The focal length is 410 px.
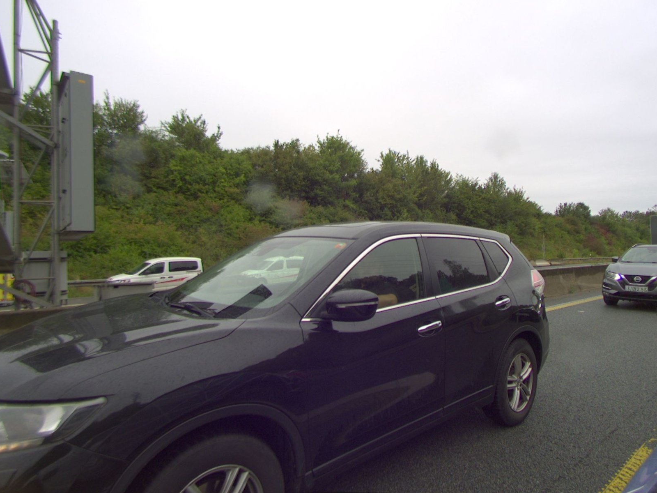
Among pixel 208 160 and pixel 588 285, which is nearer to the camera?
pixel 588 285

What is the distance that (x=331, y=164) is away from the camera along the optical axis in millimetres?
41156

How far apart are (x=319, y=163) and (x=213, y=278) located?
129 ft

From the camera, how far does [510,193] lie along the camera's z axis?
60.1 metres

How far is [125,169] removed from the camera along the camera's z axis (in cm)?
3272

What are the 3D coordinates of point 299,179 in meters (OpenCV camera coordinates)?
(-2.63, -5.99, 38.12)

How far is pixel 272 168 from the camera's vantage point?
125ft

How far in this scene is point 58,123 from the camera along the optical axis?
578cm

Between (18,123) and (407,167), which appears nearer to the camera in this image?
(18,123)

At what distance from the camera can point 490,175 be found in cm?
6217

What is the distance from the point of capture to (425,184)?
5344cm

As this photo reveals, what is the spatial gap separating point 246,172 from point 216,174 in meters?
3.00

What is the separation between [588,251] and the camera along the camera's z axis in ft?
223

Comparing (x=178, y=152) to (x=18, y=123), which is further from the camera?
(x=178, y=152)

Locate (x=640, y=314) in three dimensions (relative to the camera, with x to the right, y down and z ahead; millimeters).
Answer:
(6786, 1419, 8613)

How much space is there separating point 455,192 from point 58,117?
5727 centimetres

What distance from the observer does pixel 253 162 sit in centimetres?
3912

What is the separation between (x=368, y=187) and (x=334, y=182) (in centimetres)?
522

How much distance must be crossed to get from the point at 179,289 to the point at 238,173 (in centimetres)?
3611

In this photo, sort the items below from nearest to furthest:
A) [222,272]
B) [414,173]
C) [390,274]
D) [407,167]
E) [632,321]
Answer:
[390,274] → [222,272] → [632,321] → [407,167] → [414,173]

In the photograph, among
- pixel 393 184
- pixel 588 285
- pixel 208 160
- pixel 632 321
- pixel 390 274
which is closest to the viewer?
pixel 390 274

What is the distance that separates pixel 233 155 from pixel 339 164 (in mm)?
10671

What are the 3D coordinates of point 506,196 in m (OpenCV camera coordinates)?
(27.40, -7.36, 61.58)
